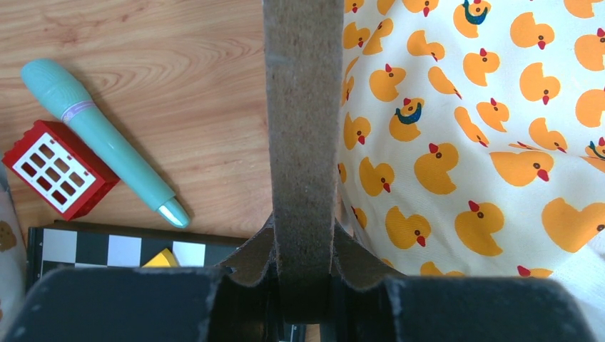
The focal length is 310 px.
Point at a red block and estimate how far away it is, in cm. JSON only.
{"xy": [51, 159], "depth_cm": 33.5}
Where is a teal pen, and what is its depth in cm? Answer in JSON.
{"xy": [56, 88], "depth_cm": 32.1}
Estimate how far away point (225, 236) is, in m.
0.374
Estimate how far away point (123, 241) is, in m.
0.340
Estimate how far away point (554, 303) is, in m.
0.033
